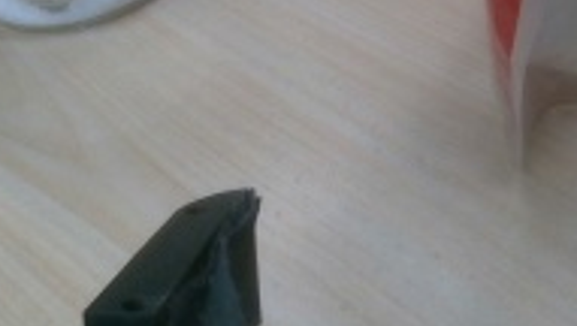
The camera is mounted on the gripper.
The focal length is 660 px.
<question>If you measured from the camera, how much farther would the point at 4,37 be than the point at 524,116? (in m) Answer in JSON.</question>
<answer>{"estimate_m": 0.069}</answer>
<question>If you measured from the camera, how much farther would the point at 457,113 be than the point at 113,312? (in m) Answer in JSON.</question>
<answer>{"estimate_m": 0.100}</answer>
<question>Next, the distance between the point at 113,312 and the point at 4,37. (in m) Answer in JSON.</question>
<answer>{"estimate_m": 0.177}</answer>
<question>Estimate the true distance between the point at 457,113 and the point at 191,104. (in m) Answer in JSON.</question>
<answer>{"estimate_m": 0.073}</answer>
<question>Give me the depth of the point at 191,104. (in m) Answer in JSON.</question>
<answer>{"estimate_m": 0.189}</answer>
